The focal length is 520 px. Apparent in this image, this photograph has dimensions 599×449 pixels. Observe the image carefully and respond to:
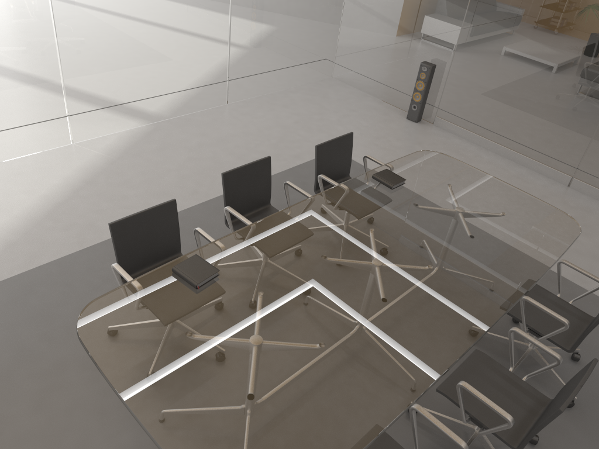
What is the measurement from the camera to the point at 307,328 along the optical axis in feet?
8.05

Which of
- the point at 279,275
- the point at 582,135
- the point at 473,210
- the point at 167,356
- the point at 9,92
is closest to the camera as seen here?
the point at 167,356

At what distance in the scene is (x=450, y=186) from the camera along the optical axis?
3.71 metres

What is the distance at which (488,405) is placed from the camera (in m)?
2.32

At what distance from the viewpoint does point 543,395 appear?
2.67 meters

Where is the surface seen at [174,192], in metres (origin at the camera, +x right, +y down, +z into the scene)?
(-1.09, -0.28, 4.53)

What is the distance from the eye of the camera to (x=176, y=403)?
205 cm

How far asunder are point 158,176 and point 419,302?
9.50 ft

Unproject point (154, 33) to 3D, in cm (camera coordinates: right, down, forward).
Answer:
(-141, -185, 502)

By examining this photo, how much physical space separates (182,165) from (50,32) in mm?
1542

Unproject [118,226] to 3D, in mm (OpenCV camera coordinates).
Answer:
(-985, 11, 2821)

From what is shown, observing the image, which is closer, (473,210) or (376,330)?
(376,330)

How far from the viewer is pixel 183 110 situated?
5742mm

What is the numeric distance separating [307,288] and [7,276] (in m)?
2.16

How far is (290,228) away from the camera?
3.07 metres

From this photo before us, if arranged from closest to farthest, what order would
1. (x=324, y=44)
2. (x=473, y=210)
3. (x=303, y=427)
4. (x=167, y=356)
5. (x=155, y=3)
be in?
(x=303, y=427), (x=167, y=356), (x=473, y=210), (x=155, y=3), (x=324, y=44)

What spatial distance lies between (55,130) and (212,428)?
3.79 metres

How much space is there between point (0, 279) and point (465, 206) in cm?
315

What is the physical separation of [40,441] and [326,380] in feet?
4.99

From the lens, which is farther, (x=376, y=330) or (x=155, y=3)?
(x=155, y=3)

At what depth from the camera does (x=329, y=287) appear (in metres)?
2.70

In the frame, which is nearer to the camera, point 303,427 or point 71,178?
point 303,427

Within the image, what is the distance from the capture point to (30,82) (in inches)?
174
